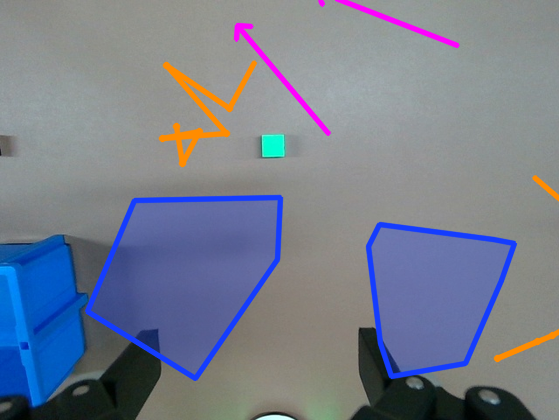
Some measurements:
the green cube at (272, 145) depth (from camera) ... 54.8cm.
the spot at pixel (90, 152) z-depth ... 57.2cm.
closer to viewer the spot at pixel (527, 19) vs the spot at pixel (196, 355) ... The spot at pixel (527, 19).
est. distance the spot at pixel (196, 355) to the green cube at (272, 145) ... 43.4cm.
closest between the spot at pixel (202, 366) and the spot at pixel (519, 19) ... The spot at pixel (519, 19).
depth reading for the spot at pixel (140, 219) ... 59.9cm.
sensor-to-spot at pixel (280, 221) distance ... 59.3cm.
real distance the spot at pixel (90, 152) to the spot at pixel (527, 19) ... 72.7cm.
